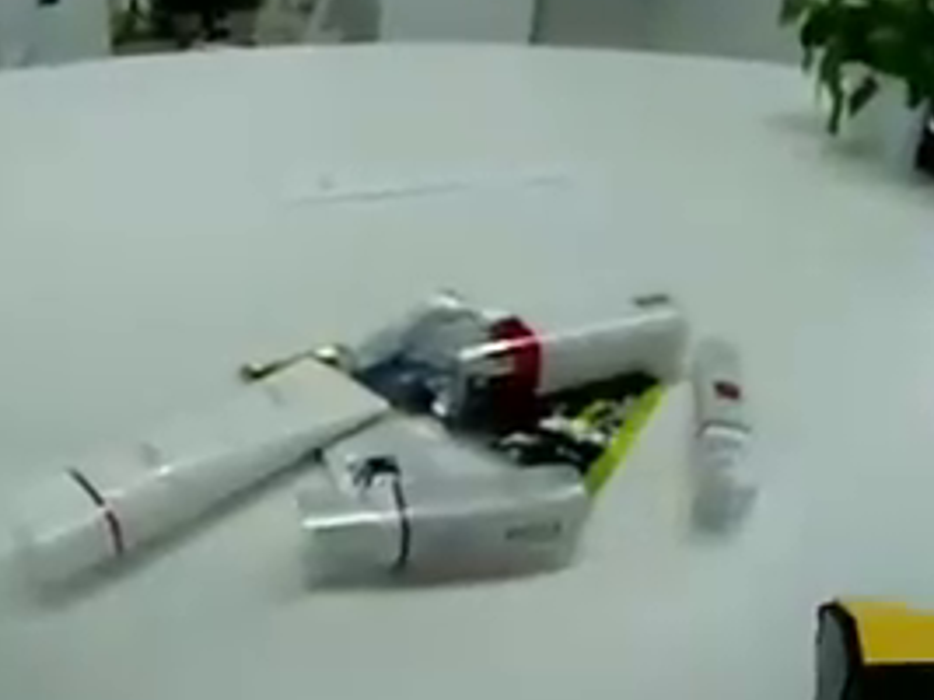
Question: If someone looked at this image through the back of the sheet, on which side of the white tube at (124, 498) would they see the potted green plant at (900, 50), left or right?
Answer: left

Question: Printing this photo line by line beginning at the top, would the potted green plant at (900, 50) start printing later than the white tube at (124, 498)?
Answer: no

Question: To set a cup at the far left of the pair in the image, next to which object should it go, the white tube at (124, 498) or the potted green plant at (900, 50)?
Answer: the white tube

